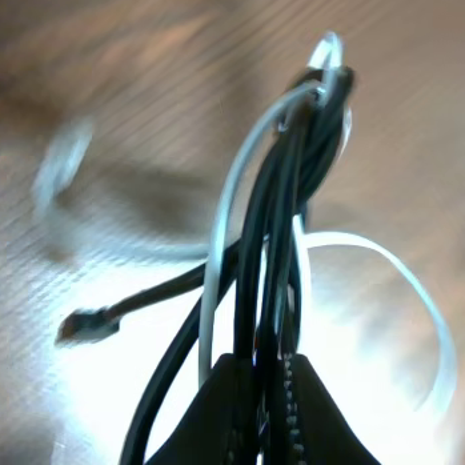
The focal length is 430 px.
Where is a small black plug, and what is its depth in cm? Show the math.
Pixel: (85, 327)
Endpoints: (60, 327), (117, 327)
Span in the image = 117 - 60 = 57 px
Physical span ≈ 2.4 cm
Distance = focal length × physical span / span in the image = 430 × 2.4 / 57 = 18.1 cm
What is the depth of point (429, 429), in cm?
30.8
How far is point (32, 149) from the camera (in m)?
0.168
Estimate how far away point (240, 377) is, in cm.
8.2
